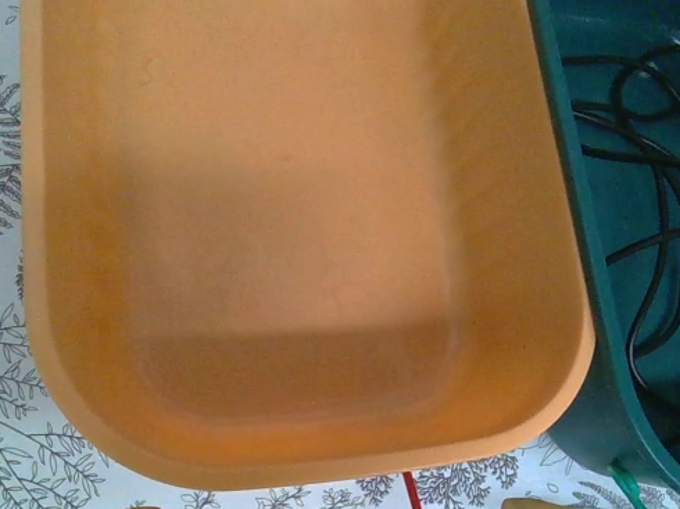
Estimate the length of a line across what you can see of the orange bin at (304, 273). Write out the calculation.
True size ~ 15.7 cm
Opposite edges: (25, 244), (575, 244)
Size in pixels = 575 - 25 = 550 px
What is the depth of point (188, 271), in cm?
20.3
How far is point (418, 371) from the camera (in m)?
0.21
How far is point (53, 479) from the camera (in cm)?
18.1
